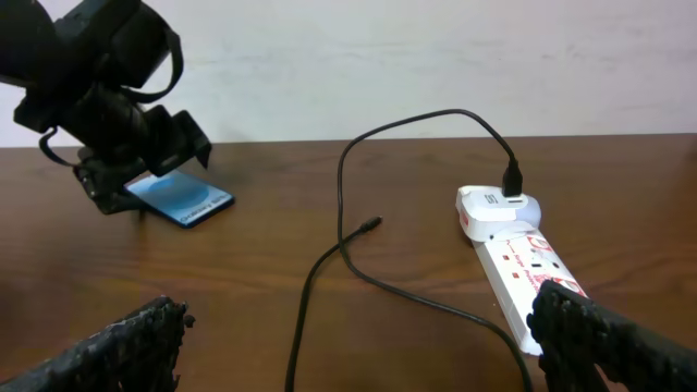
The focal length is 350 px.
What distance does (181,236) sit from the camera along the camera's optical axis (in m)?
0.40

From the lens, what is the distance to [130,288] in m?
0.34

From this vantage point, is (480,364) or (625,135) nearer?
(480,364)

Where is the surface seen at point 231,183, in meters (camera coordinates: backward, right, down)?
(-0.497, -0.160, -0.016)

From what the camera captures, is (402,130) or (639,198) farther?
(402,130)

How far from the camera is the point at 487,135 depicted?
23.47 inches

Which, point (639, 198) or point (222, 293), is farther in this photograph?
point (639, 198)

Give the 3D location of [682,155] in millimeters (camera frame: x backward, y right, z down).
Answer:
(-516, 496, -58)

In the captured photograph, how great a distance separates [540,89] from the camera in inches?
21.97

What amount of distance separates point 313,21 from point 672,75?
21.94 inches

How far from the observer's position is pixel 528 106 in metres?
0.57

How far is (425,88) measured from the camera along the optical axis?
0.56 meters

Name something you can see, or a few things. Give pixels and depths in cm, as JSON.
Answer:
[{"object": "socket", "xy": [523, 256], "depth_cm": 31.2}, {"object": "charger", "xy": [500, 212], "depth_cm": 32.7}, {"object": "pale plain wall", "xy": [381, 54], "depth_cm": 53.9}]

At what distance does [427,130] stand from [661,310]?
15.37 inches

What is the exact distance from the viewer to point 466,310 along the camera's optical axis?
0.974 ft

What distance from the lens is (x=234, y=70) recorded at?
557 mm

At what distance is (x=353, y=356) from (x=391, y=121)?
0.41 m

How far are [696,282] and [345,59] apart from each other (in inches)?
18.98
